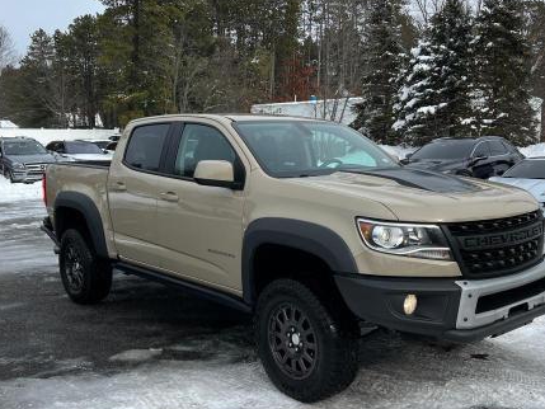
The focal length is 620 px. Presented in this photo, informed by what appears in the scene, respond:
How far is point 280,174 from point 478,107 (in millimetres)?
27618

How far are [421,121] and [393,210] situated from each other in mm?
26709

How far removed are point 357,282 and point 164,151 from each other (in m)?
2.35

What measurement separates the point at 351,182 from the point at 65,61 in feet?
211

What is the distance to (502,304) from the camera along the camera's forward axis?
363 cm

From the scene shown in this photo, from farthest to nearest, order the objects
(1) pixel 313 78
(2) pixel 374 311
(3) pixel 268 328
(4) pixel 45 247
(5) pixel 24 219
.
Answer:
(1) pixel 313 78, (5) pixel 24 219, (4) pixel 45 247, (3) pixel 268 328, (2) pixel 374 311

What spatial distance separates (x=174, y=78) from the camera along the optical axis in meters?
35.4

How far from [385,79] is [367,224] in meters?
31.1

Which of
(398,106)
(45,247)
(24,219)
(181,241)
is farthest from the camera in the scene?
(398,106)

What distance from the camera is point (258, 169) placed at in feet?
14.0

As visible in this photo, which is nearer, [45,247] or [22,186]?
[45,247]

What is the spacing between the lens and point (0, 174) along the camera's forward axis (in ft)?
77.3

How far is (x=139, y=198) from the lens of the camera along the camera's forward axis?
207 inches

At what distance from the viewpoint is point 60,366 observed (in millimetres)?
4701

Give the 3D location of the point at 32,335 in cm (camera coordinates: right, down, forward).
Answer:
(-210, 115, 550)

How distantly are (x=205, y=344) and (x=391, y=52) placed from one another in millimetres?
30384

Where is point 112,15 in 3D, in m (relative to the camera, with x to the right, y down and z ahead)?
(-9.51, -11.23, 37.72)

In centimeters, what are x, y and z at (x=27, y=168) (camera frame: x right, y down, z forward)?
(-830, -122, 2147)

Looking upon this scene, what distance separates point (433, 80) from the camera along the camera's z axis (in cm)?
2903

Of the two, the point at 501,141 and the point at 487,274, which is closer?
the point at 487,274

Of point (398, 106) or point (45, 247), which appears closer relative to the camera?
point (45, 247)

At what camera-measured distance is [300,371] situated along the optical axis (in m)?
3.91

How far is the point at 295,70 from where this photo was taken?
59.2 meters
